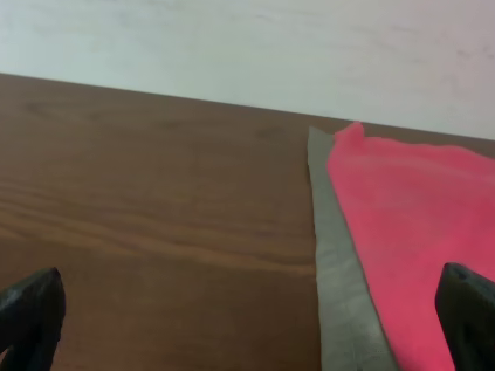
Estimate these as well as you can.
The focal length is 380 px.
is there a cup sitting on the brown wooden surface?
No, no cup there

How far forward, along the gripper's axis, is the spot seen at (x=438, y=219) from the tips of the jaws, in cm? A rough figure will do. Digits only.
23

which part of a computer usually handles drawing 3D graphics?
The GPU (graphics card)

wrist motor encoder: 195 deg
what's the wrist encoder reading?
The wrist encoder reads 195 deg.

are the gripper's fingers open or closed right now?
The gripper's fingers are open.

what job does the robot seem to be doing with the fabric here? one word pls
Folding

